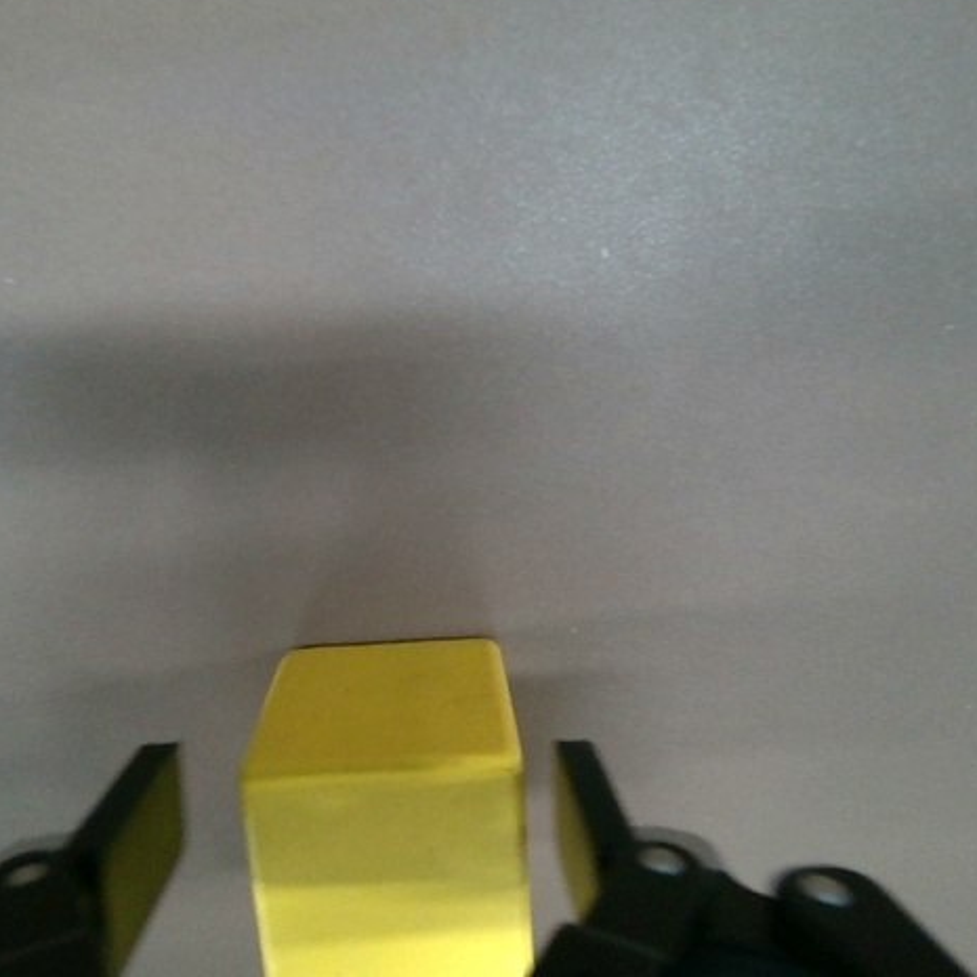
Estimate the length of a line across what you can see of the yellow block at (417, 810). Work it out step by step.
Physical size ≈ 4.7 cm
Edge pixels: (246, 820), (521, 805)
Size in pixels = √((521 − 246)² + (820 − 805)²) = 275 px
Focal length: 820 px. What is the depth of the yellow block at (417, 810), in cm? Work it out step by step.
Depth = focal length × physical size ÷ size in pixels = 820 × 4.7 ÷ 275 = 14.0 cm
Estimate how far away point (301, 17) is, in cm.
15.4
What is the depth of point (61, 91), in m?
0.157
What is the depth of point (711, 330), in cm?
16.6
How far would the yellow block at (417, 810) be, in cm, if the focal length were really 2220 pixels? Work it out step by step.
Depth = focal length × physical size ÷ size in pixels = 2220 × 4.7 ÷ 275 = 37.9 cm
